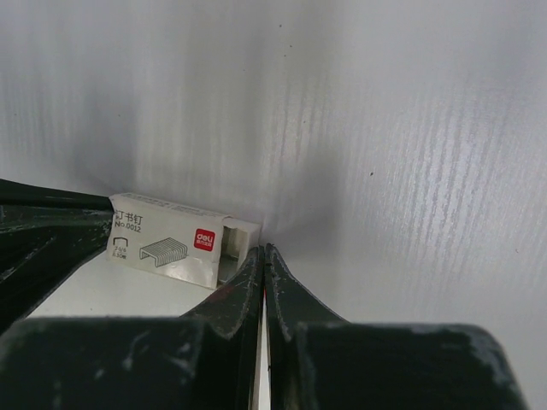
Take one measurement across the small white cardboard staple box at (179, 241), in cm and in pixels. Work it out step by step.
Actual size ≈ 3.1 cm
Edge pixels: (171, 277), (187, 207)
Size in pixels = √((187 − 171)² + (277 − 207)²) = 72 px
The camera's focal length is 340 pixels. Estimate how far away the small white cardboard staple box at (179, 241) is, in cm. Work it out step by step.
Distance = focal length × actual size ÷ size in pixels = 340 × 3.1 ÷ 72 = 14.6 cm
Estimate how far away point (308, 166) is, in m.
0.137
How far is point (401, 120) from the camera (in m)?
0.124
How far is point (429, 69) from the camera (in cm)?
11.8
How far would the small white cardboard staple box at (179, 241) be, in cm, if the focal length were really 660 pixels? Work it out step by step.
Distance = focal length × actual size ÷ size in pixels = 660 × 3.1 ÷ 72 = 28.4 cm
